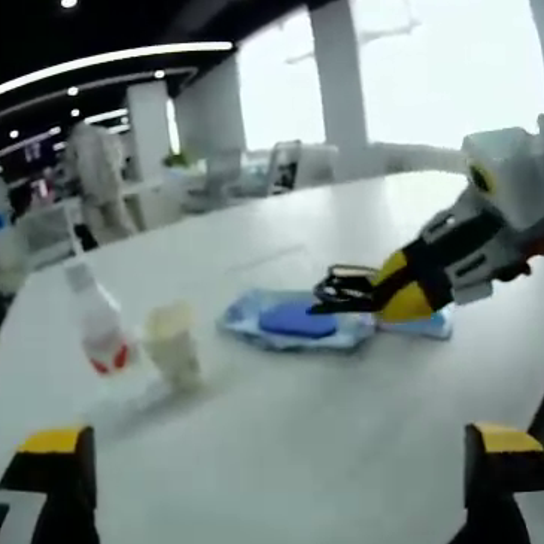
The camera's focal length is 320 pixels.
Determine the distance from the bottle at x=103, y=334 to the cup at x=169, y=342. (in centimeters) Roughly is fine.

7

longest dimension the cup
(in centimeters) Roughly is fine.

9

